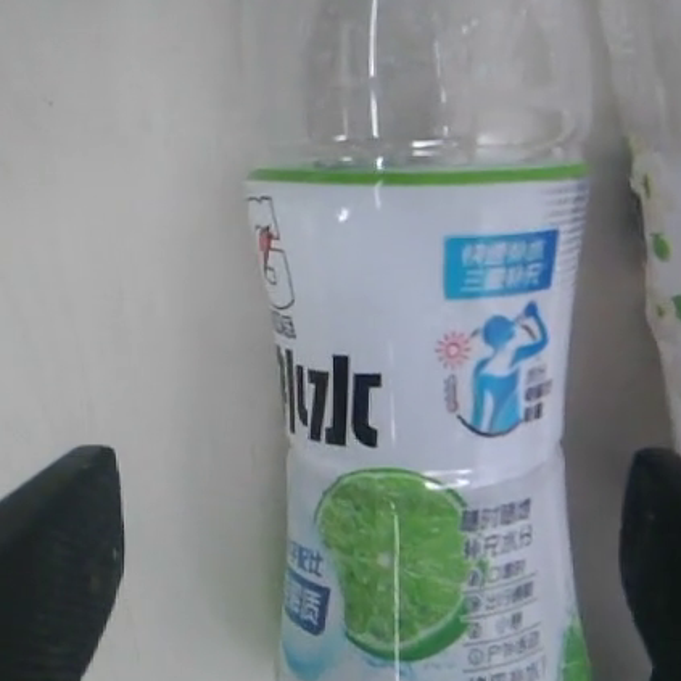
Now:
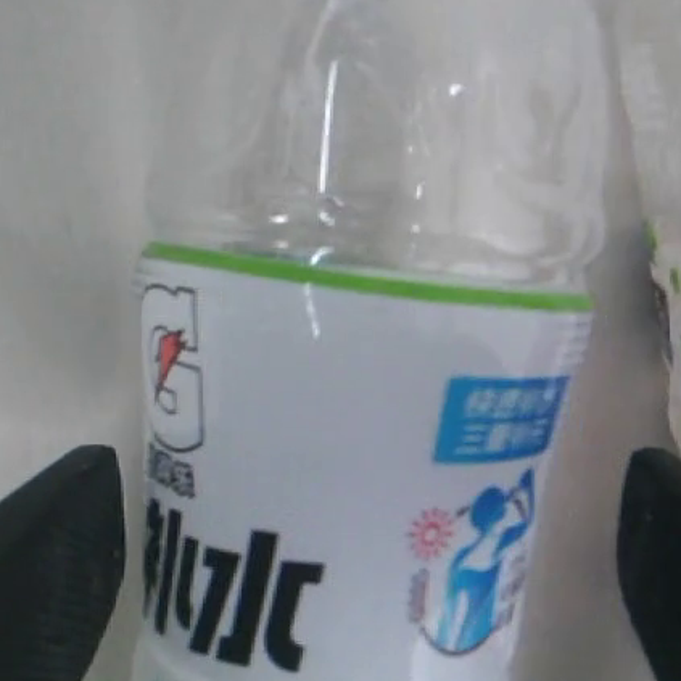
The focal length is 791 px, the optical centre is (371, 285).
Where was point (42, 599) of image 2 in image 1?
on the gripper
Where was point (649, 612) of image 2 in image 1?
on the gripper
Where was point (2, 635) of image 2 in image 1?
on the gripper
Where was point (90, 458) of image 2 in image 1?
on the gripper
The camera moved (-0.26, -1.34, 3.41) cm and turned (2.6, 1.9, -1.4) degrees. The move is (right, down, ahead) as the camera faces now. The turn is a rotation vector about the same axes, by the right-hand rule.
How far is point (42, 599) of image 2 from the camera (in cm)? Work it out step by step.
In image 1: it moves with the camera, so can't triangulate
Depth by eye ≈ 9.3 cm
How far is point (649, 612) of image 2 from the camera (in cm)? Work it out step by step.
In image 1: it moves with the camera, so can't triangulate
Depth by eye ≈ 11.0 cm
